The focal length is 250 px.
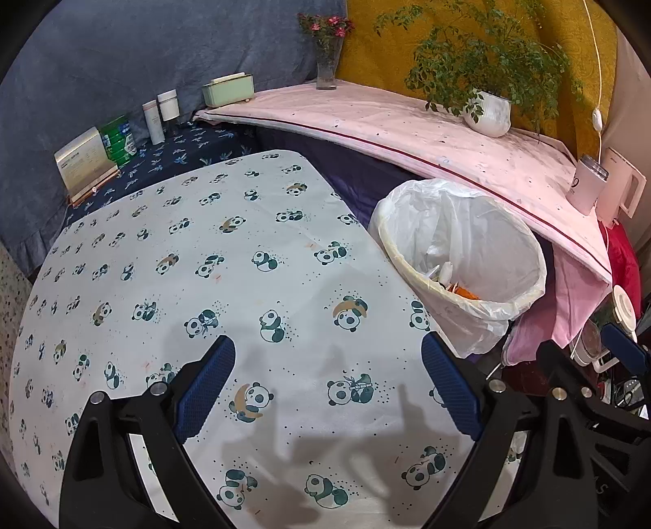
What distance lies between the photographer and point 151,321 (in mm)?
214

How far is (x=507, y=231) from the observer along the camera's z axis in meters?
0.325

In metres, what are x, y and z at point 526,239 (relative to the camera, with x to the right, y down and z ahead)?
(0.300, -0.038, 0.287)

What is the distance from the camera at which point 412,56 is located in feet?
2.397

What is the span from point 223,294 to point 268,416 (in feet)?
0.424

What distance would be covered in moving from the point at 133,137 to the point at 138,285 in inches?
34.94

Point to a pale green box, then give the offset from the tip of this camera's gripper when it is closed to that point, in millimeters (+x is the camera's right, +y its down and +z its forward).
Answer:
(230,89), offset (-364, -698, 599)

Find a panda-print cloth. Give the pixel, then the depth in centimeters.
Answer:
[252, 260], 26.9 centimeters

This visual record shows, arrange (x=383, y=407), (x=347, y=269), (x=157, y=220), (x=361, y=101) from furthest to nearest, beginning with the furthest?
(x=361, y=101) > (x=157, y=220) > (x=347, y=269) > (x=383, y=407)

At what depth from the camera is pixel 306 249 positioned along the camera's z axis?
10.98 inches

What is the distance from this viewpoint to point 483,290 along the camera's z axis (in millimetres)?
397

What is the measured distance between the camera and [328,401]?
17.0 cm

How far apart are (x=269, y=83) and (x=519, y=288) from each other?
127.0cm

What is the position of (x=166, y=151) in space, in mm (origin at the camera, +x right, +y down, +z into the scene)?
(-551, -390, 670)

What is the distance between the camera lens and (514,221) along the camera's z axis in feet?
1.014

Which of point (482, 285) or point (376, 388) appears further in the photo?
point (482, 285)

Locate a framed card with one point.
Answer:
(83, 165)

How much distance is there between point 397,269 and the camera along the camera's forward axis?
0.256 metres

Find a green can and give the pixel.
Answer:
(118, 140)

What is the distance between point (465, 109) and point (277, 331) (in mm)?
777

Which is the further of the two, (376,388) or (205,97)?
(205,97)
